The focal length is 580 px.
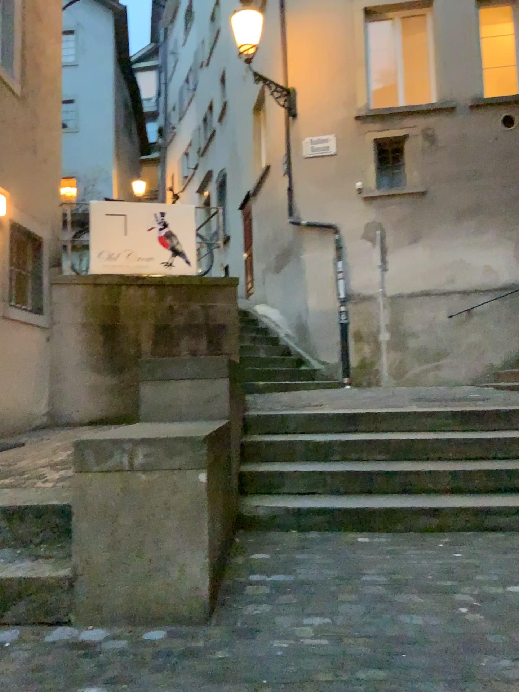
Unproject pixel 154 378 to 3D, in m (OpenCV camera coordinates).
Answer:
(-0.57, 0.22, 3.14)

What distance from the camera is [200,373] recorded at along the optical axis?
123 inches

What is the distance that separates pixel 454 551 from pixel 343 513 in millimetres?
693

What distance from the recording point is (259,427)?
4.27m

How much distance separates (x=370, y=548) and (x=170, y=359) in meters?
1.44

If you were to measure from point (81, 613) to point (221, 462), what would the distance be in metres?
0.92

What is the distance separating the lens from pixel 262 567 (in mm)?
2594

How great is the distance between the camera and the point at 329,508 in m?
3.30

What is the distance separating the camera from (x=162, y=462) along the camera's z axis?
2082mm

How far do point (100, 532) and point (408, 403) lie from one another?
2.79 meters

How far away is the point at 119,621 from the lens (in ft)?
6.59

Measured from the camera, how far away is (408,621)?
6.50 feet

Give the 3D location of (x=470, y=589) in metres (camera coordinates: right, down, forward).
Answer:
(0.83, 0.99, 2.26)

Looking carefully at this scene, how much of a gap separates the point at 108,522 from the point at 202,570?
1.25 ft

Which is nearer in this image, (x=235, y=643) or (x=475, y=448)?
(x=235, y=643)

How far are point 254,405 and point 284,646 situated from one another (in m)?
2.80

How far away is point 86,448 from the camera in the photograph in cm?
212

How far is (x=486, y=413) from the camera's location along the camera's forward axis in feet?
13.2

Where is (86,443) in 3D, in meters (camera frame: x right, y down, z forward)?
(-0.64, 0.39, 2.15)
